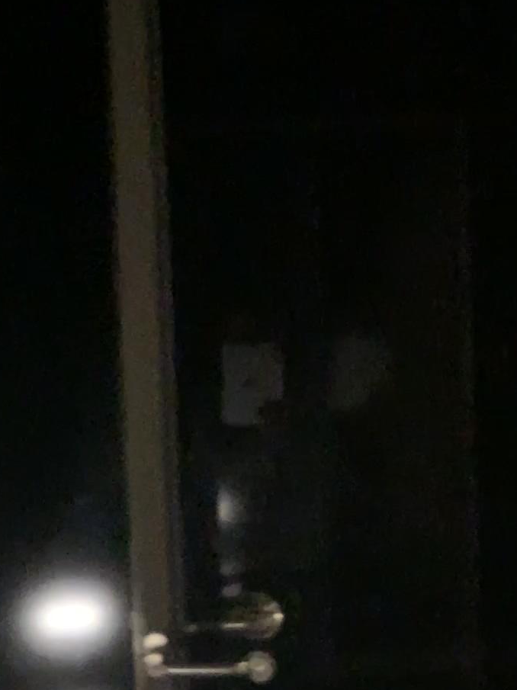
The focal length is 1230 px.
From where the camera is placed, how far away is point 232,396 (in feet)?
6.26

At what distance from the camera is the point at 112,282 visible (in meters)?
1.95

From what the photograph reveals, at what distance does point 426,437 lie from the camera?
6.48 ft

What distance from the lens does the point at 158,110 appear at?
1793 mm

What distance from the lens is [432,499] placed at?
77.4 inches

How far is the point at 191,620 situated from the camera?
1.91 metres

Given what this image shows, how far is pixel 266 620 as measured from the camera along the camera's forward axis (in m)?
1.93
